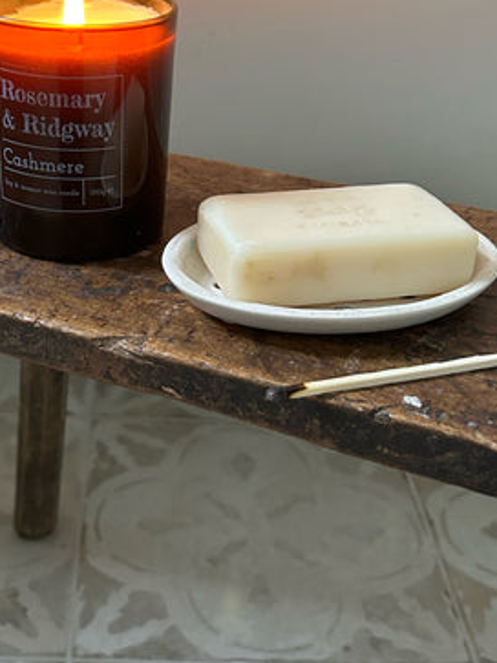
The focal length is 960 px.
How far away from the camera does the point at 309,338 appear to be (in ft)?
1.18

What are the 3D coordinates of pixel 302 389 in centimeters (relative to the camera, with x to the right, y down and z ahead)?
(2, 2, 33)

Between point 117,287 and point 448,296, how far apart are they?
0.43 feet

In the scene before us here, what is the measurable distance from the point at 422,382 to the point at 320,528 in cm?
43

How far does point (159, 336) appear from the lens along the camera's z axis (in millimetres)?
354

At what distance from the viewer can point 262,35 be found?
73 centimetres

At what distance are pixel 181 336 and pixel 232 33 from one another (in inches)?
17.2

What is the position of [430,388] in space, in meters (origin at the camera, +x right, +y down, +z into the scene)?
(0.06, 0.02, 0.34)

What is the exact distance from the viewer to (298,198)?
401mm

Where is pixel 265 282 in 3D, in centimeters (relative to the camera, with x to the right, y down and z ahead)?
(1, -2, 35)

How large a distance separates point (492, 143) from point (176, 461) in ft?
1.20

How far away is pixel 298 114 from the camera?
0.77m

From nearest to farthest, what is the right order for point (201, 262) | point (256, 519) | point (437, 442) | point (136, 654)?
point (437, 442), point (201, 262), point (136, 654), point (256, 519)

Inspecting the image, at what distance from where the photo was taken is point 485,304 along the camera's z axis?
15.7 inches

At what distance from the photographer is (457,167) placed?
2.63 ft

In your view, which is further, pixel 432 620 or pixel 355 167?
pixel 355 167

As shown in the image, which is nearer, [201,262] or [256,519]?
[201,262]

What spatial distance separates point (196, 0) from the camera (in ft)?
2.34

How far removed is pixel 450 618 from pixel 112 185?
16.8 inches

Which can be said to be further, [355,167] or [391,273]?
[355,167]

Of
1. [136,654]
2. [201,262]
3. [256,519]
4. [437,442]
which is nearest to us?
[437,442]

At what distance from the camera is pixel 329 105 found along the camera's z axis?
30.3 inches

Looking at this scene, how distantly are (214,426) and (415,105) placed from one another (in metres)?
0.32
